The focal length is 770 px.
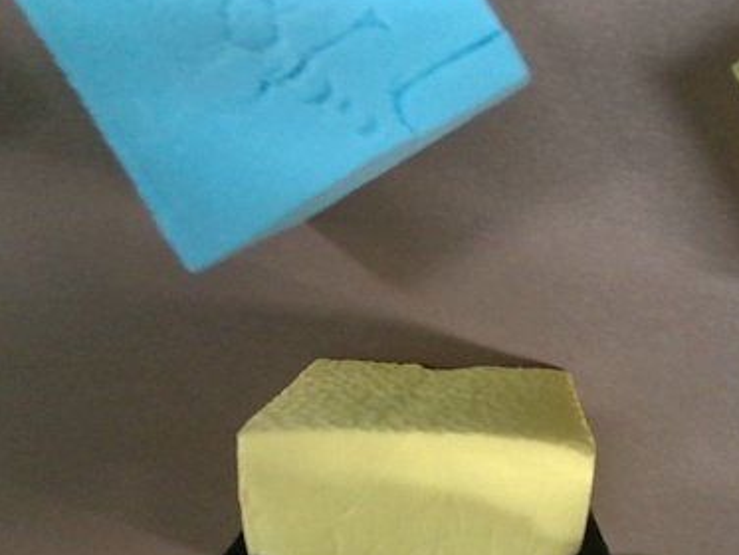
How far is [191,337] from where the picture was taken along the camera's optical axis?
0.637 feet

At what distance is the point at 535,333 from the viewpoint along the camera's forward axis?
6.93 inches

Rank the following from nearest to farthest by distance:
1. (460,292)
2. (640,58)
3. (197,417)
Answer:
(640,58), (460,292), (197,417)

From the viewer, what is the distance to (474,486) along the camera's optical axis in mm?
121

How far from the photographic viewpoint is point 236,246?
0.404ft

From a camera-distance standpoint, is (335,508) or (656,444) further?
(656,444)

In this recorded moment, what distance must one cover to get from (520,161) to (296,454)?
0.269ft

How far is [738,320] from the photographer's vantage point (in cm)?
16.5

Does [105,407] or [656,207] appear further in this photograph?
[105,407]

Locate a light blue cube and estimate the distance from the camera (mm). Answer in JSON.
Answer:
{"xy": [258, 10], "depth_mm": 114}

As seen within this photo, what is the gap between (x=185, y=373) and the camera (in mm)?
197

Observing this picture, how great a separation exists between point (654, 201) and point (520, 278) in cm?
3.5

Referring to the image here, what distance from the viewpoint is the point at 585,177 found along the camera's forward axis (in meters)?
0.165

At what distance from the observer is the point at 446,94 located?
0.111 meters

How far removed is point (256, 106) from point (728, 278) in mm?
111

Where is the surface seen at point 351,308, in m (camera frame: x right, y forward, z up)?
(-0.004, 0.184, -0.007)

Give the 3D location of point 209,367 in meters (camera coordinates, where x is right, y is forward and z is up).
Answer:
(-0.038, 0.195, -0.022)

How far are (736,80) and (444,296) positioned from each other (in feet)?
0.264
